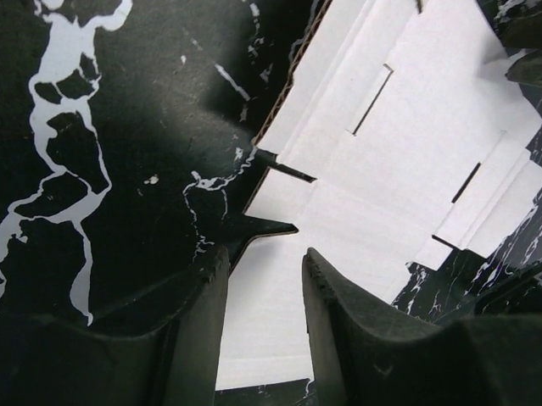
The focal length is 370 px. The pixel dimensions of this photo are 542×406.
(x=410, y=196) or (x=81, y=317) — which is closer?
(x=81, y=317)

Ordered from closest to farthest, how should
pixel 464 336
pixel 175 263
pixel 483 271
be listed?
pixel 464 336 < pixel 175 263 < pixel 483 271

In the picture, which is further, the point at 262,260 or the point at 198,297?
the point at 262,260

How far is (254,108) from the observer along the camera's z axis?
12.9 cm

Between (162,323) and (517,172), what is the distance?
274 millimetres

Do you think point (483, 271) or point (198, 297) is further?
point (483, 271)

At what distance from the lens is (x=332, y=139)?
149mm

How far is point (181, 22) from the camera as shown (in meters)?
0.10

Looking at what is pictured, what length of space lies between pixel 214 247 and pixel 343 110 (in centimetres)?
7.3

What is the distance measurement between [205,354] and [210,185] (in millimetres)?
61

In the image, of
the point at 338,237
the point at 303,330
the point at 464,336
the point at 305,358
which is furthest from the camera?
the point at 305,358

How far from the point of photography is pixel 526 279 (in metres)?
0.46

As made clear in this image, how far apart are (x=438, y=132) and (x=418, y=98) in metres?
0.03

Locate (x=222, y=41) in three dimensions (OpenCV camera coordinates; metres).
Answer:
(-0.015, -0.049, 0.111)

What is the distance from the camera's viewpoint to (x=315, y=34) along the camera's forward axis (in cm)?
12.1

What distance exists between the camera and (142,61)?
0.333 ft

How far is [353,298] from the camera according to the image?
0.291ft

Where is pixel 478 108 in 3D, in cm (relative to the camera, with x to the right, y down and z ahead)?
(11.4, -5.2, 20.1)

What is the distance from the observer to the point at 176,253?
5.58 inches

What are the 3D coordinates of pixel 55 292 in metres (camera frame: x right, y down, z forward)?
(-0.072, 0.030, 0.122)

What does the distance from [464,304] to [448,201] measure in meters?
0.21

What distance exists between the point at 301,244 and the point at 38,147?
0.380 feet

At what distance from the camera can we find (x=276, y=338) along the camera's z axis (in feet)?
0.68
